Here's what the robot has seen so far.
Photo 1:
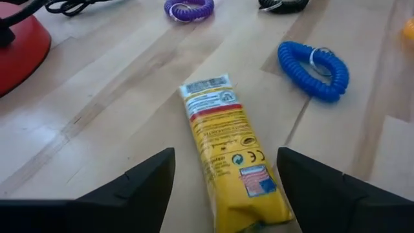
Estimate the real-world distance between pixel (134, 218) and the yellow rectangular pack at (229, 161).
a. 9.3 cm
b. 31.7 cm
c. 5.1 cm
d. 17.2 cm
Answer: c.
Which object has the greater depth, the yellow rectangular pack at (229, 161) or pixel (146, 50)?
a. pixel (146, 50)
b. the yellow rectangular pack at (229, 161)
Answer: a.
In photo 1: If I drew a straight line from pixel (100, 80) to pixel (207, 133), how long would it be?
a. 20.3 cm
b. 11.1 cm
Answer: b.
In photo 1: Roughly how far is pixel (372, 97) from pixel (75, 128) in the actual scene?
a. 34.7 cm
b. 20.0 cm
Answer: b.
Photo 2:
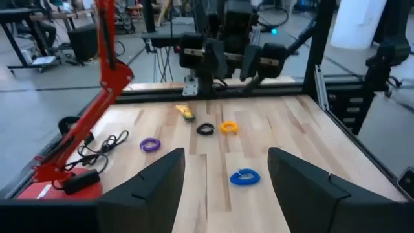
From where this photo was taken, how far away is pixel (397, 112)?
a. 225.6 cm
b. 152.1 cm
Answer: a.
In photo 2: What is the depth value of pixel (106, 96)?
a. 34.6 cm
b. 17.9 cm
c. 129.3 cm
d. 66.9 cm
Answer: a.
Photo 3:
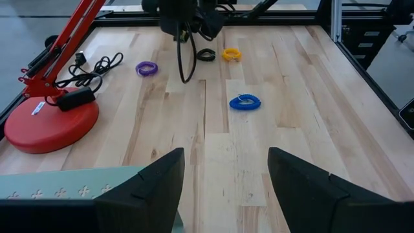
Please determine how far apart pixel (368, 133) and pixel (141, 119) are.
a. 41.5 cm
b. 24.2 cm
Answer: a.
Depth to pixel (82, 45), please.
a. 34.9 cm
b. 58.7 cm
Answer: b.
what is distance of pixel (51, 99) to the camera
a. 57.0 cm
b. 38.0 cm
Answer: b.
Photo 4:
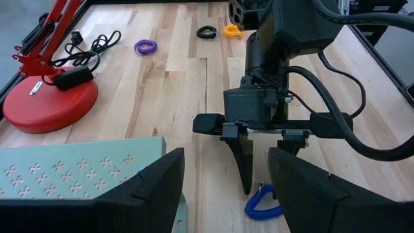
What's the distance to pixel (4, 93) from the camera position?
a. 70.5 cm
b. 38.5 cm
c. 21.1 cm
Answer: b.
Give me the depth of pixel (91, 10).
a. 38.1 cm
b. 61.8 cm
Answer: b.
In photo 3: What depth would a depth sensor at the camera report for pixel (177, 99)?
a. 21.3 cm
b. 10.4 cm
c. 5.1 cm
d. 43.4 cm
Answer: d.
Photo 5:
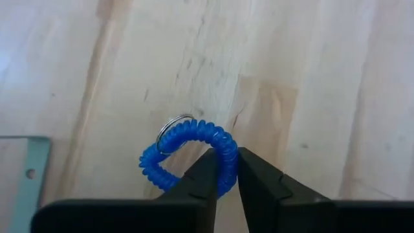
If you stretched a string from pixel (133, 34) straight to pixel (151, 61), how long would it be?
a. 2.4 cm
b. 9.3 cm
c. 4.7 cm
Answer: a.
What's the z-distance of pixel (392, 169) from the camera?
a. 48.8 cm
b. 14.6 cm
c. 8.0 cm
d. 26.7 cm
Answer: b.
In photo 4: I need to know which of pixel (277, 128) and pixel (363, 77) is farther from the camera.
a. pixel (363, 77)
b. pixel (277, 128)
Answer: a.
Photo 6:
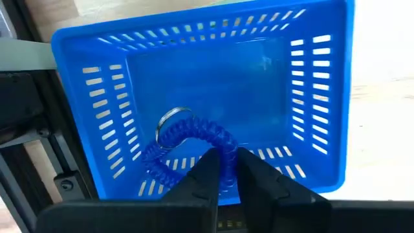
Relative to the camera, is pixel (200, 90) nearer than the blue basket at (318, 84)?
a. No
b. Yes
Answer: a.
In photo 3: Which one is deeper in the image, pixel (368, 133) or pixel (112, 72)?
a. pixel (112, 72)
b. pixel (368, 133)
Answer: a.
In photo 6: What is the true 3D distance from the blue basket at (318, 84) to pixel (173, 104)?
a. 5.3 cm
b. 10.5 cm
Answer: b.
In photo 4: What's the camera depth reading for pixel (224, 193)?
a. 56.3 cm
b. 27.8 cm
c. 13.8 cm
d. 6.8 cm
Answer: b.
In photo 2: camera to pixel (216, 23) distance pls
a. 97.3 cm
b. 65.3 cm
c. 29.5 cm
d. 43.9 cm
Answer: d.
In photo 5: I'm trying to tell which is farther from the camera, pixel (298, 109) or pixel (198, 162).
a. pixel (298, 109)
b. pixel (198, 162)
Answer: a.
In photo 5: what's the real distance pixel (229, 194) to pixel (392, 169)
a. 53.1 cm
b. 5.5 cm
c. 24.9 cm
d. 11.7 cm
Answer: d.
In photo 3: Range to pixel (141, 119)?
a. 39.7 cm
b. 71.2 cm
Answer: a.
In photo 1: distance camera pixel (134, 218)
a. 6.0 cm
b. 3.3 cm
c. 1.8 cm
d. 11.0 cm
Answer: a.
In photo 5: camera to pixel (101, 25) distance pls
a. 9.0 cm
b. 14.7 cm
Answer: b.
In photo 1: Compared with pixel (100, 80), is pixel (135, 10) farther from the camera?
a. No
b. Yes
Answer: b.
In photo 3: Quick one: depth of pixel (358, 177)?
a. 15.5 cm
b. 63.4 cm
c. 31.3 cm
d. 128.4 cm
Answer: c.
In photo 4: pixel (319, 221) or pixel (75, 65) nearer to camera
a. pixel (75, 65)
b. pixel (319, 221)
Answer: b.
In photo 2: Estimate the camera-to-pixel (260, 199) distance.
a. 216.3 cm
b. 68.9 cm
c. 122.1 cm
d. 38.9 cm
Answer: d.
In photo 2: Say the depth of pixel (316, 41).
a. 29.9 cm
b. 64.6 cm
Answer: b.
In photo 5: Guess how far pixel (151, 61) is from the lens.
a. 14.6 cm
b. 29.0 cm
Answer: a.
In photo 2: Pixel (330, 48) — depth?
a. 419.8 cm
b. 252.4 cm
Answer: a.
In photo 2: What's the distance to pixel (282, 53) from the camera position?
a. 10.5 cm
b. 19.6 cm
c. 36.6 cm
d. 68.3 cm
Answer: c.
